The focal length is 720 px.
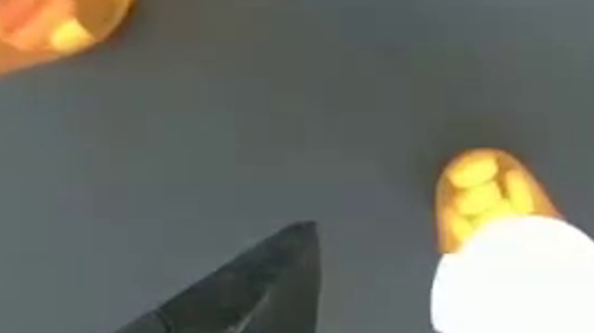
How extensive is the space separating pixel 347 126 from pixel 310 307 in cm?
6.8

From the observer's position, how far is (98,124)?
16.8 cm

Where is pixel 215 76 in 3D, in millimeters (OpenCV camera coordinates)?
(-17, -20, 162)

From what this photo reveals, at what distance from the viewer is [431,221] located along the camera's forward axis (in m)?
0.163

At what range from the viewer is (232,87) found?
0.162m

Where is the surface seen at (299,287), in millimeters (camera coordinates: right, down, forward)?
(1, 15, 93)

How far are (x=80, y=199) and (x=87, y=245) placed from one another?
1.1 centimetres

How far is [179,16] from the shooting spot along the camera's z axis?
15.9 centimetres

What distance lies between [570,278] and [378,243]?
79mm

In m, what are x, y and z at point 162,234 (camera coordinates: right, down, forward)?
(-0.030, 0.015, 0.172)

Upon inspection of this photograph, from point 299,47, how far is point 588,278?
0.088m

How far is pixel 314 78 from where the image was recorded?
15.9 centimetres

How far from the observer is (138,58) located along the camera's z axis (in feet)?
0.535

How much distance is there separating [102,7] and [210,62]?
0.025 meters

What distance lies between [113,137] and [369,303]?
6.9 centimetres

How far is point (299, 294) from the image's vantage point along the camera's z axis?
3.68 inches

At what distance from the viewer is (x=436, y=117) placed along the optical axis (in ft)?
0.516

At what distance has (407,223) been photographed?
0.164m
